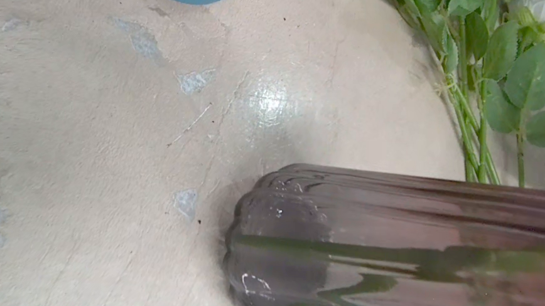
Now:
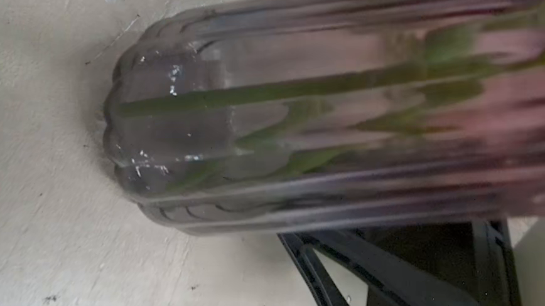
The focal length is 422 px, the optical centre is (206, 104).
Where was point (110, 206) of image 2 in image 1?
[185, 265]
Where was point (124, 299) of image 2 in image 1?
out of view
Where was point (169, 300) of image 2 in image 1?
out of view
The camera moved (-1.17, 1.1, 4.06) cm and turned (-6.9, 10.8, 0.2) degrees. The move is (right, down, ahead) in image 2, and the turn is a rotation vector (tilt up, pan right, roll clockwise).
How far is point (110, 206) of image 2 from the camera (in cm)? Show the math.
Match in image 1: (185, 265)
Lens distortion: small, but non-square pixels can throw off triangulation
Depth by eye: about 19.8 cm
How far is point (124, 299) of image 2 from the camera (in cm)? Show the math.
Match in image 1: out of view, so can't triangulate
Depth by eye: about 19.8 cm
